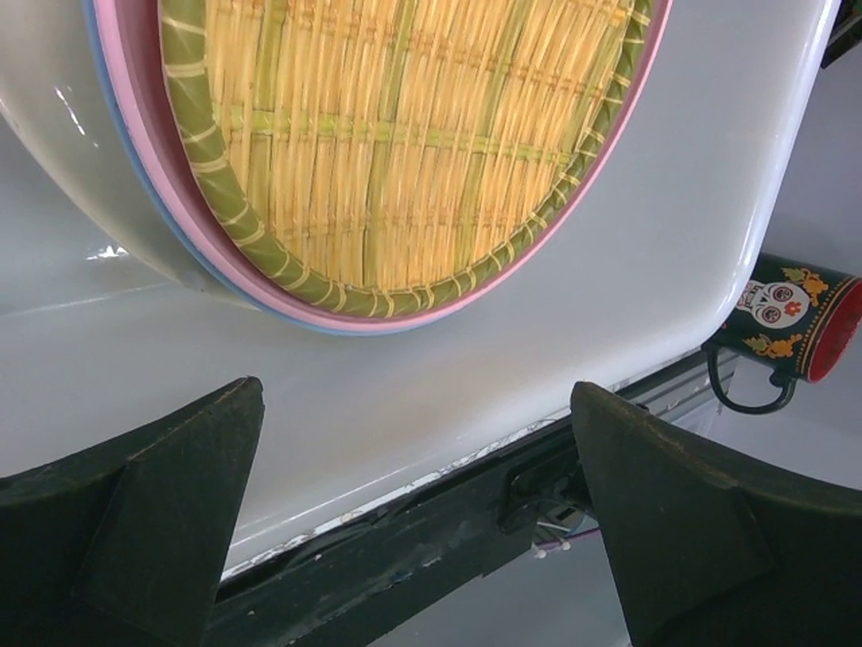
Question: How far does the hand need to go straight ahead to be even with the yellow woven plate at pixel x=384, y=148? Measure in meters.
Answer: 0.070 m

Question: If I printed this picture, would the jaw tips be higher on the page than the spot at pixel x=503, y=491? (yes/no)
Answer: Yes

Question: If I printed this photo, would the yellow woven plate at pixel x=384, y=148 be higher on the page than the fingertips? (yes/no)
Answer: Yes

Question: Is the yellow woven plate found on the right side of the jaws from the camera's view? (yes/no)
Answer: No

